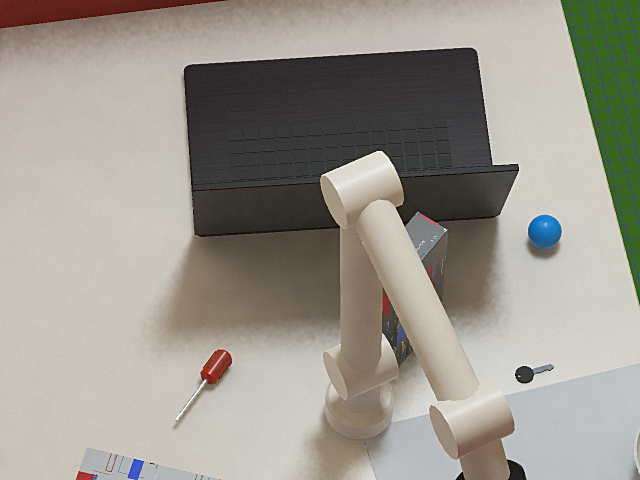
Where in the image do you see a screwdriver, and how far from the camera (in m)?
(210,374), 3.109 m

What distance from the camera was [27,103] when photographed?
131.22 inches

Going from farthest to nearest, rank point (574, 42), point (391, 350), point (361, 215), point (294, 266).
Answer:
point (574, 42), point (294, 266), point (391, 350), point (361, 215)

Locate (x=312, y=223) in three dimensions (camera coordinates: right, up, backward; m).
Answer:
(-0.009, 0.019, -3.210)

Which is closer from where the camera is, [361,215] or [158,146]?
[361,215]

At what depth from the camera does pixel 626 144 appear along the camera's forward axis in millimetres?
4399

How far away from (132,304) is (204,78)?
1.058 feet

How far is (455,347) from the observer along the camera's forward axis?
106.27 inches

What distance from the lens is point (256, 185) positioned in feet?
9.882

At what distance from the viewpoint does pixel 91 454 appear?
121.17 inches

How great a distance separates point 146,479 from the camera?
306.2 centimetres

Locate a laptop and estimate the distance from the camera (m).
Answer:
(335,131), 3.299 m

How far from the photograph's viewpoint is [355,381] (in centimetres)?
298.8

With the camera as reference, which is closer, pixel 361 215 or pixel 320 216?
pixel 361 215

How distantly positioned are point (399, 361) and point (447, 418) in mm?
458

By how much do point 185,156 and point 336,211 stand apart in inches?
23.12

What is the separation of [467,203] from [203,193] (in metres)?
0.331

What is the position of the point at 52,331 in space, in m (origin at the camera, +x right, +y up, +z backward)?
(-0.308, -0.105, -3.163)

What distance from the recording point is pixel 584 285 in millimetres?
3201
